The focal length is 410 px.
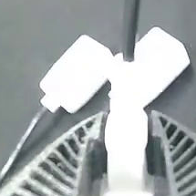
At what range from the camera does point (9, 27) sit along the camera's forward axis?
1.213 ft

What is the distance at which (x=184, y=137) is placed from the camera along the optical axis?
0.383 feet

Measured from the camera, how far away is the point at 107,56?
284mm

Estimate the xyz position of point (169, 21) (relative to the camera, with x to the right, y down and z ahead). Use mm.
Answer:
(53, -56, 299)

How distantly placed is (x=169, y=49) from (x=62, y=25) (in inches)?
4.51

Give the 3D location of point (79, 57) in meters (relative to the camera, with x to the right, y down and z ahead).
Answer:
(-0.013, -0.028, 0.294)

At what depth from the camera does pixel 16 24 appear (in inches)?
14.53

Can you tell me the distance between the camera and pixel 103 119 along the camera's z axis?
0.128 meters

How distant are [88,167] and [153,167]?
0.021 m

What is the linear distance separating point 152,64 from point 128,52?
0.133 m

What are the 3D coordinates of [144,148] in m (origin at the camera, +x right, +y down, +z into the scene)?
(0.013, 0.015, 0.120)

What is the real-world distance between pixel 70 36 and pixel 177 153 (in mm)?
237

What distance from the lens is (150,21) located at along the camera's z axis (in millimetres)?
307

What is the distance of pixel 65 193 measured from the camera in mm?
98

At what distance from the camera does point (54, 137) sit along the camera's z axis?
29.1 cm

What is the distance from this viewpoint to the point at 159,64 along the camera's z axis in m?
0.260

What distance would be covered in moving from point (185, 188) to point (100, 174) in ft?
0.098
